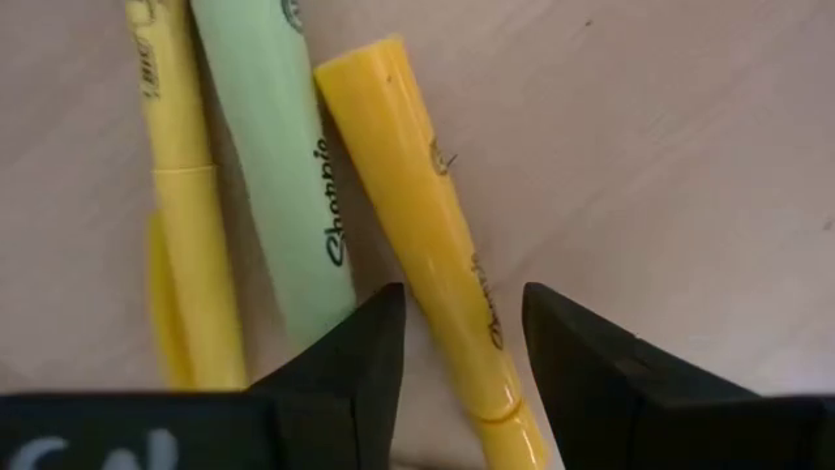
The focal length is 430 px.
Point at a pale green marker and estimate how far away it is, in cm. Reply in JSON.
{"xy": [251, 28], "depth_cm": 7.0}
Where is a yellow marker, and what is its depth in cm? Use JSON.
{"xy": [215, 295], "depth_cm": 8.8}
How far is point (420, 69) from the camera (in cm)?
9.1
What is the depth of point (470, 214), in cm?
10.4
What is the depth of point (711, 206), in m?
0.125
